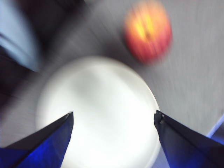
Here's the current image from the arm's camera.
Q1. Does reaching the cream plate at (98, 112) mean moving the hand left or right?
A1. left

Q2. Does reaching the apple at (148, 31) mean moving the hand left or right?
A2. right

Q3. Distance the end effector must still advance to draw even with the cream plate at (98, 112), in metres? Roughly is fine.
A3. approx. 0.14 metres

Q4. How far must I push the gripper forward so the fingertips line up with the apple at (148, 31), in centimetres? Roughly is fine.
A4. approx. 13 centimetres

